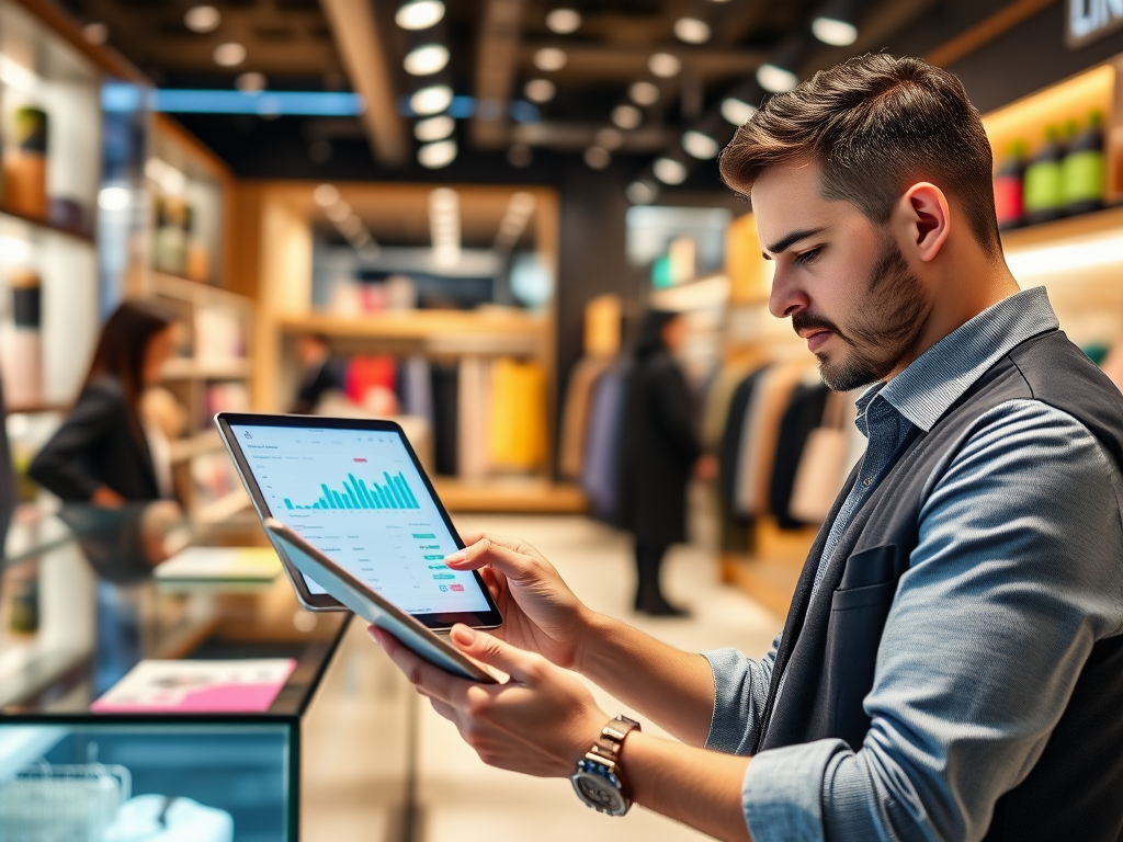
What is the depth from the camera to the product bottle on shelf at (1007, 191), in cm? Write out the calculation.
Opposite edges: (1012, 145), (1009, 228)
Real size across the view ≈ 31.6 cm
Size in the image = sqrt((1012 - 1009)^2 + (228 - 145)^2) = 83 px
Focal length ≈ 1060 px
Depth = focal length * real size / size in the image = 1060 * 31.6 / 83 = 403.6 cm
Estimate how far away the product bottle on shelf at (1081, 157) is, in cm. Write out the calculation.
Opposite edges: (1093, 113), (1092, 209)
Real size across the view ≈ 32.4 cm
Size in the image = sqrt((1093 - 1092)^2 + (209 - 113)^2) = 96 px
Depth = focal length * real size / size in the image = 1060 * 32.4 / 96 = 357.8 cm
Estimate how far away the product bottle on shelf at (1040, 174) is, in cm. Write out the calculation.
Opposite edges: (1048, 127), (1048, 220)
Real size across the view ≈ 33.3 cm
Size in the image = 220 - 127 = 93 px
Depth = focal length * real size / size in the image = 1060 * 33.3 / 93 = 379.5 cm
